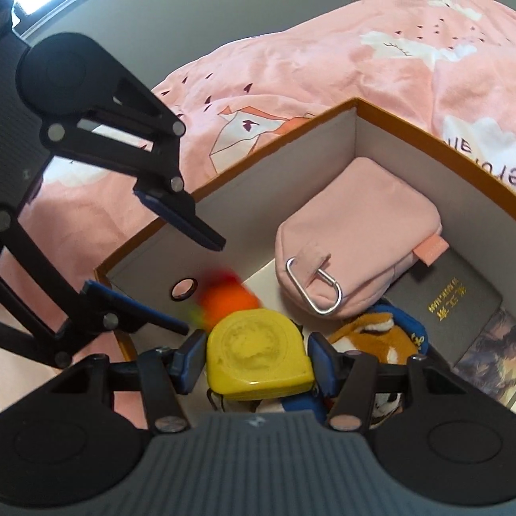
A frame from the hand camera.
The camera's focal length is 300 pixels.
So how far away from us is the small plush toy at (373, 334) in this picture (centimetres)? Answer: 16.0 centimetres
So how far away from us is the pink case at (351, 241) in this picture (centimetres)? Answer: 18.8 centimetres
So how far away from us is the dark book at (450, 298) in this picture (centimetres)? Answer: 18.0 centimetres
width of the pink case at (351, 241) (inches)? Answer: 3.2 inches
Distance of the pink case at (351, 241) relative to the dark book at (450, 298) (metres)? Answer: 0.086 metres
